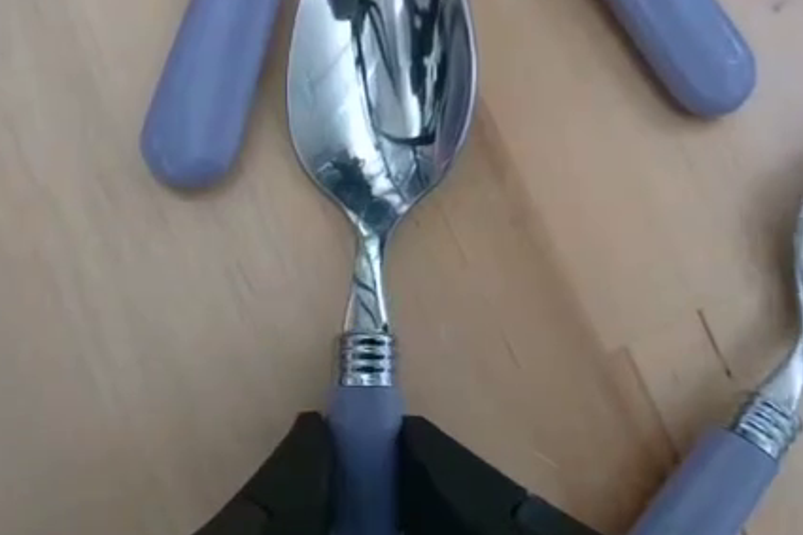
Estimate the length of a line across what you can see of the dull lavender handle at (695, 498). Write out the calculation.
True size ≈ 1.4 cm
Edge pixels: (667, 480), (740, 527)
Size in the image = √((740 − 667)² + (527 − 480)²) = 87 px
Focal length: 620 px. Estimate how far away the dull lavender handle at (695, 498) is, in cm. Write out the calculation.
Depth = focal length × true size / size in the image = 620 × 1.4 / 87 = 10.0 cm
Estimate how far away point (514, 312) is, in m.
0.106
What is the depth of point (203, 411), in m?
0.104
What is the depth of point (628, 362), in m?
0.108
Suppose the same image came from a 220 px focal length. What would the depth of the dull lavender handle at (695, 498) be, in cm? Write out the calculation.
Depth = focal length × true size / size in the image = 220 × 1.4 / 87 = 3.5 cm
